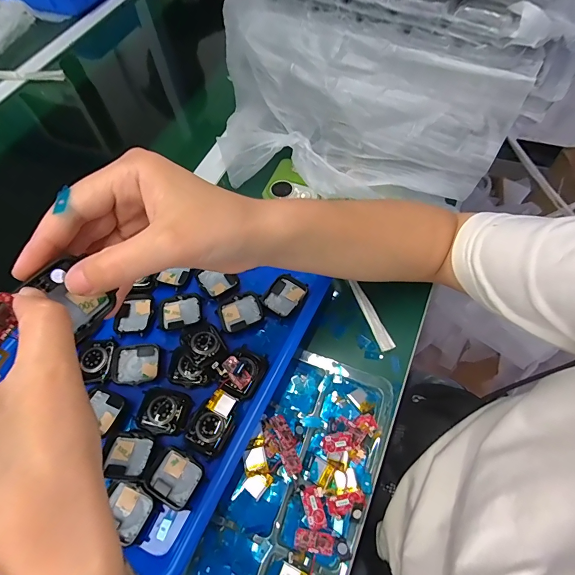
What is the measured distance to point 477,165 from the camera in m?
0.384

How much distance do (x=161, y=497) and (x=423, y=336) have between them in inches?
24.55

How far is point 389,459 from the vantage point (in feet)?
1.407

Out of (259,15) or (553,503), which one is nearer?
(553,503)

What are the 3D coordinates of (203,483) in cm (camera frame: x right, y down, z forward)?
(-6.6, 15.6, 28.5)

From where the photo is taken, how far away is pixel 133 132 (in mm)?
1598

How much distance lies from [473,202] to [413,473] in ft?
2.272

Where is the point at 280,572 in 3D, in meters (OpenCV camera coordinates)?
(-0.006, 0.213, 0.268)

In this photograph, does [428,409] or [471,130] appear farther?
[428,409]

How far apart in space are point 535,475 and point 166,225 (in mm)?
273

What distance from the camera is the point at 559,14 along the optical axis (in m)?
0.311

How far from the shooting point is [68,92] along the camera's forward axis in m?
1.456

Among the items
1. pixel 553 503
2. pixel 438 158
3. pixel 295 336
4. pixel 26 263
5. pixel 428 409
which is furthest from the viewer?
pixel 428 409

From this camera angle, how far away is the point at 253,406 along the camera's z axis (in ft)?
1.034

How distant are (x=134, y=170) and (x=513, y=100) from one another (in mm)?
355

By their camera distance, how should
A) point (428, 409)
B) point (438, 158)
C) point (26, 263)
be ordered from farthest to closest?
point (428, 409), point (438, 158), point (26, 263)

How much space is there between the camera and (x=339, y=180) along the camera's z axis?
392 mm

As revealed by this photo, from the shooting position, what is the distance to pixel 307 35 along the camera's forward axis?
0.399 meters

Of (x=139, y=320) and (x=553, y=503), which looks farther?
(x=139, y=320)

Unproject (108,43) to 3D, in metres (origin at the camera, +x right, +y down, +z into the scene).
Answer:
(-0.384, -0.522, 0.789)

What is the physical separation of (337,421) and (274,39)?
0.408 metres

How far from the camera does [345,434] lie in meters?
0.297

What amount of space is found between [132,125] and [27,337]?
5.531ft
